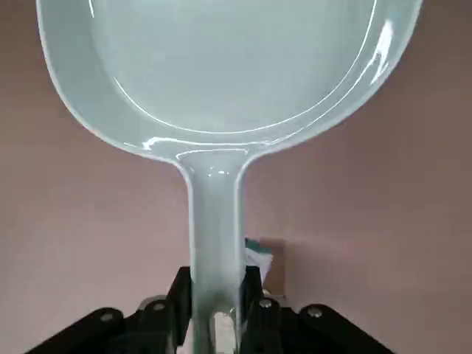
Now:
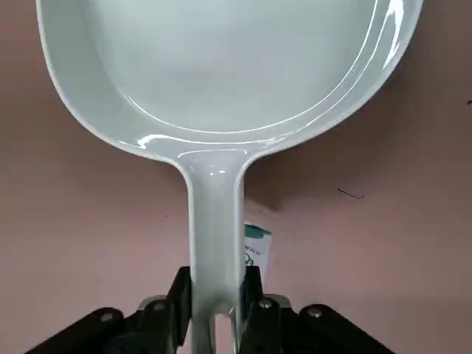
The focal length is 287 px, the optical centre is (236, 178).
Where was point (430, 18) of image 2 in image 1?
out of view
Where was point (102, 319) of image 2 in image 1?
on the gripper
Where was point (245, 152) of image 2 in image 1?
moved
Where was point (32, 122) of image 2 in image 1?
out of view
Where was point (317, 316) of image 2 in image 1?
on the gripper
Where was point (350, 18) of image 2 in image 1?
out of view
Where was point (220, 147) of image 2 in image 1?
moved
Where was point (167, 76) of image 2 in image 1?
out of view
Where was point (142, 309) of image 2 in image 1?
on the gripper
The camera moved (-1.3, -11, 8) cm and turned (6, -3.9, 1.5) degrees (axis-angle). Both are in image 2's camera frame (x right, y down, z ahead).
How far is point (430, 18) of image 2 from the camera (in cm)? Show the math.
In image 1: out of view, so can't triangulate
Depth by eye ≈ 18.1 cm
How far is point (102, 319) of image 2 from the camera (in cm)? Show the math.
In image 1: it moves with the camera, so can't triangulate
Depth by eye ≈ 10.0 cm
